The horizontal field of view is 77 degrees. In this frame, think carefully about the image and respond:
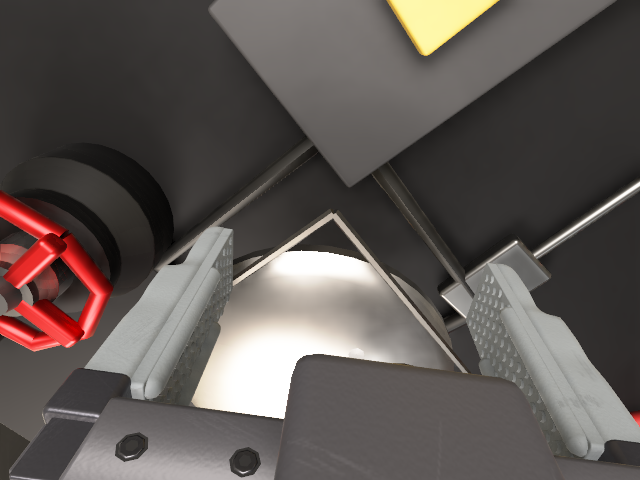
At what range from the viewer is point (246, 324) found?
17.6 centimetres

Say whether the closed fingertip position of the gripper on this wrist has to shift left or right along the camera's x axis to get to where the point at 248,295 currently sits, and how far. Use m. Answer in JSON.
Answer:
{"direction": "left", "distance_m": 0.043}

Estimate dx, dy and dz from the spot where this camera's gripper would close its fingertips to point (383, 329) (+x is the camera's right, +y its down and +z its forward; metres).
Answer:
(0.014, 0.024, 0.015)

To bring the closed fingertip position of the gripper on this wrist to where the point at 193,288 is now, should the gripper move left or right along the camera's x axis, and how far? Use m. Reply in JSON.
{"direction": "left", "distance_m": 0.050}

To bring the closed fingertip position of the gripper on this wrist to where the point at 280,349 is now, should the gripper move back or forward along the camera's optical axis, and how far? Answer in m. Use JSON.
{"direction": "forward", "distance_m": 0.025}

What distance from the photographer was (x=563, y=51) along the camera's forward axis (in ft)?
0.64

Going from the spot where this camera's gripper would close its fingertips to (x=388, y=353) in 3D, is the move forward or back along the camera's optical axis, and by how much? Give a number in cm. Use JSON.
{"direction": "forward", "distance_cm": 2.2}

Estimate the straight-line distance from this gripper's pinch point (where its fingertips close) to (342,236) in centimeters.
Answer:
9.4

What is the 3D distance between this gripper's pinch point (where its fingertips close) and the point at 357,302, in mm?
15

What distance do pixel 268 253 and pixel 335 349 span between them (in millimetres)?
56

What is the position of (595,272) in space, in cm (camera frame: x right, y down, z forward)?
(17.1, 2.0, 25.0)

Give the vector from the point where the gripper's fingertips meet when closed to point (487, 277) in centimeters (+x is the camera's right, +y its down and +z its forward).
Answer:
(4.8, 0.0, -1.0)

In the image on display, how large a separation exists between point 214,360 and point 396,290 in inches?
3.62

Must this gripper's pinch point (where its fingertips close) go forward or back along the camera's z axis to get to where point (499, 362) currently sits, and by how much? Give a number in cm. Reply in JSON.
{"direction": "back", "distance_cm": 2.8}

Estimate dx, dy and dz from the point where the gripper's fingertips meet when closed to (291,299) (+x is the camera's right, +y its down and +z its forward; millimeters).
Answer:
(-25, 11, 11)

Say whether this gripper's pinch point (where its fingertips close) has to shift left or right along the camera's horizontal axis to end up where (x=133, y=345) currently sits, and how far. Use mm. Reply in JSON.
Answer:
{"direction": "left", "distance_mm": 56}

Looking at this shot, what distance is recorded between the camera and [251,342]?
18.1 centimetres

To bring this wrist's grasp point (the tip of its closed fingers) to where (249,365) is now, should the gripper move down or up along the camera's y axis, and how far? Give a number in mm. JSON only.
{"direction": "down", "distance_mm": 45}

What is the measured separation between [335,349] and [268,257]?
55 millimetres

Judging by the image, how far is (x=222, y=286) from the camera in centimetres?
14.2
